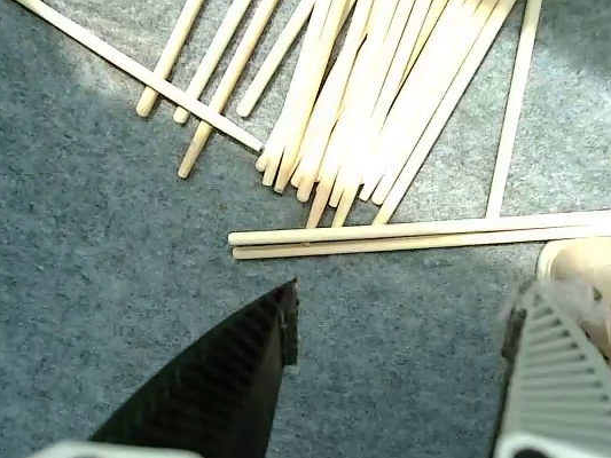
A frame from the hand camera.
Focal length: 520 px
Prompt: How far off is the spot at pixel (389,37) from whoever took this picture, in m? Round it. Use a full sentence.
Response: The spot at pixel (389,37) sits 0.24 metres from the camera.

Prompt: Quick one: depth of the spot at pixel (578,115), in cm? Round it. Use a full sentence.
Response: The spot at pixel (578,115) is at a depth of 23 centimetres.

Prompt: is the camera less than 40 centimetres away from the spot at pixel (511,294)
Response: Yep.

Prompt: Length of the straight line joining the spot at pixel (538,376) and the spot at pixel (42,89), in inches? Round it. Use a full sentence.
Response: Between the spot at pixel (538,376) and the spot at pixel (42,89), the distance is 10 inches.

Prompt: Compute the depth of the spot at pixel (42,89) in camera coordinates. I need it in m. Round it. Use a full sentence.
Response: Relative to the camera, the spot at pixel (42,89) sits at a depth of 0.26 metres.

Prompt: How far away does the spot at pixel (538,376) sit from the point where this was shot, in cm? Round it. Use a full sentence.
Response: Relative to the camera, the spot at pixel (538,376) sits at a depth of 9 centimetres.

